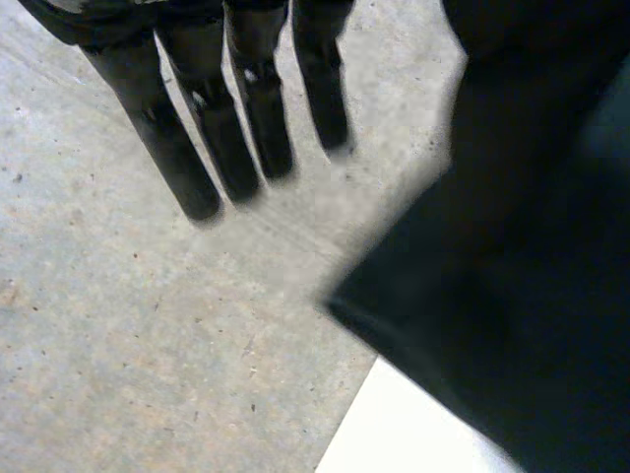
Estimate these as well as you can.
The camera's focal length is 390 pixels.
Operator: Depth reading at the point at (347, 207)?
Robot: 514 mm
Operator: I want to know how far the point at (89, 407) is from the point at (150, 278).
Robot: 156 mm
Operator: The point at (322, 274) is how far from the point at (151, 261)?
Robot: 210 mm
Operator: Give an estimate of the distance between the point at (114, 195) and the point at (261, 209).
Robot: 182 mm
